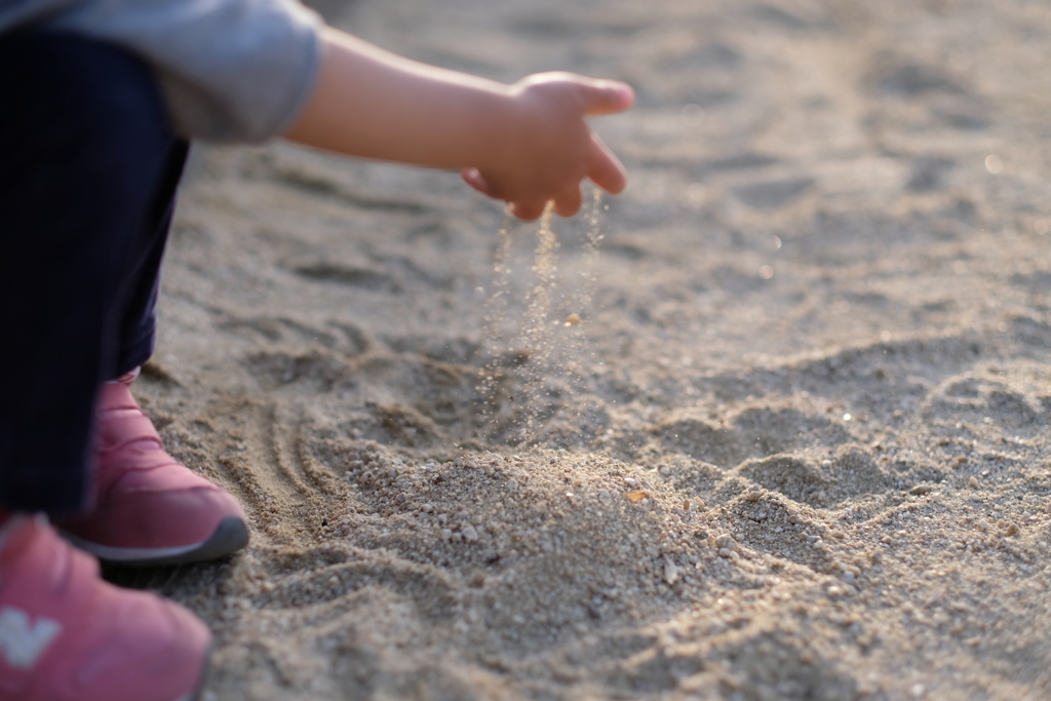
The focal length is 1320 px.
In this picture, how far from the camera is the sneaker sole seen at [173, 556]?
68.2 cm
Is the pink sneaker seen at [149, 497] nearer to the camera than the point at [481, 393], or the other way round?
the pink sneaker seen at [149, 497]
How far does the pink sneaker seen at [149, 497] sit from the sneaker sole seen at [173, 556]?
3.3 cm
